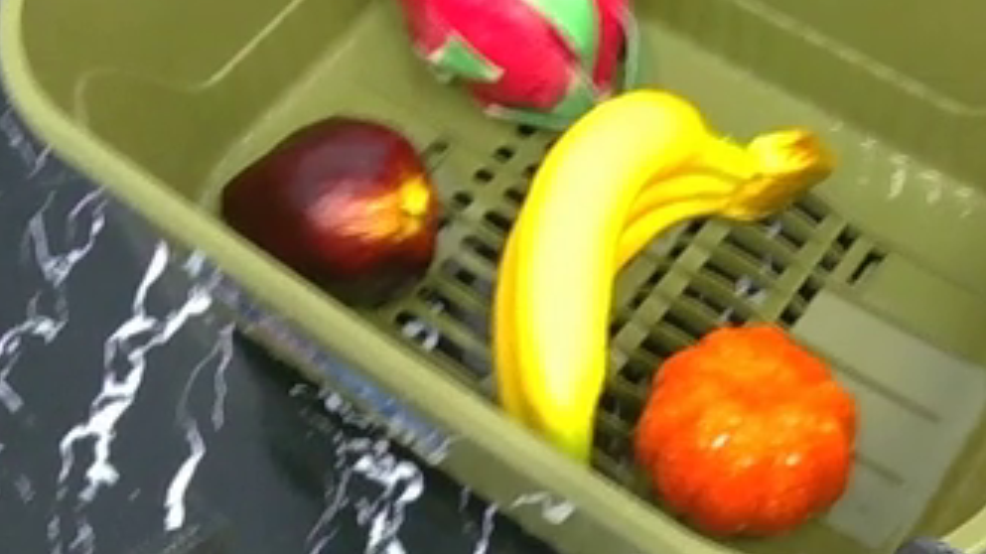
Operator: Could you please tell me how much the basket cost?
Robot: I'm sorry, but the photo can't show what the basket cost.
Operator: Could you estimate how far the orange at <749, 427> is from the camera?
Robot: approximately 0.411m
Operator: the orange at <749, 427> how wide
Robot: approximately 0.080m
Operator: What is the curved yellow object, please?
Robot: It's a banana, or a small bunch.
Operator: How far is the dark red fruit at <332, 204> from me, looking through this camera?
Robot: approximately 0.448m
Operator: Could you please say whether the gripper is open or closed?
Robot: Sorry, I can't tell; the gripper isn't clearly visible.
